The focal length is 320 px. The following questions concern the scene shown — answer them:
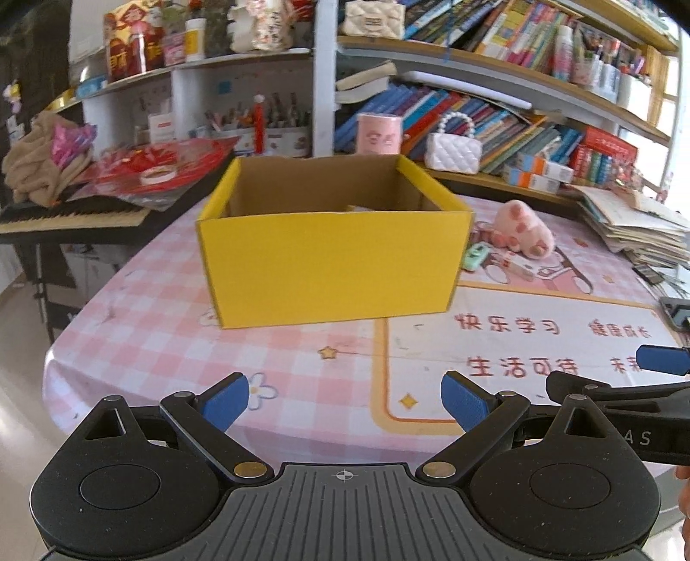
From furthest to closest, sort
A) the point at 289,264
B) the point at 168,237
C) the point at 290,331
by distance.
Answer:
the point at 168,237 → the point at 290,331 → the point at 289,264

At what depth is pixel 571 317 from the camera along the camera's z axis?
1.113 feet

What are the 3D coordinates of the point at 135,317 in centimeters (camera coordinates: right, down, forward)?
(-23.4, 2.2, 30.1)

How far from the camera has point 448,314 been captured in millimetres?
334

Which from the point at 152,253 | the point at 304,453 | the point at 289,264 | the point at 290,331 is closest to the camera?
the point at 304,453

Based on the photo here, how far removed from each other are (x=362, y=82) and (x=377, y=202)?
35.2 cm

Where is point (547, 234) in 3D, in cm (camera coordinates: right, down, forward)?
(30.9, -9.7, 41.8)

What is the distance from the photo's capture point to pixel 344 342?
296mm

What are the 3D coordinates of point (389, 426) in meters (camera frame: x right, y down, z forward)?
(0.032, 0.097, 0.228)

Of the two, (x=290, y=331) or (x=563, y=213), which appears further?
(x=563, y=213)

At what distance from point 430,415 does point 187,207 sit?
1.733 feet

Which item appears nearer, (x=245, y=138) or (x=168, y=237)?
(x=168, y=237)

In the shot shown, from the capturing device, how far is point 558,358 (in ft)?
0.932

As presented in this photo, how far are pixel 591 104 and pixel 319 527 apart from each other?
97.4 cm

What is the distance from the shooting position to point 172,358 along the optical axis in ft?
0.865

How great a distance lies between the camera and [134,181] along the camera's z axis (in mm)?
513

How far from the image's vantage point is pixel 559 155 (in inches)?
24.92

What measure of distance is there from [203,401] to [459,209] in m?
0.269

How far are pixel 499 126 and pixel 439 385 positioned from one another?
668 mm

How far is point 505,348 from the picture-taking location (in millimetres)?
295

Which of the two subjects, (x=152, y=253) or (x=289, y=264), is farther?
(x=152, y=253)

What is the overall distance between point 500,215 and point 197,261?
1.474ft

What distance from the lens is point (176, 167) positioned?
56.3 centimetres
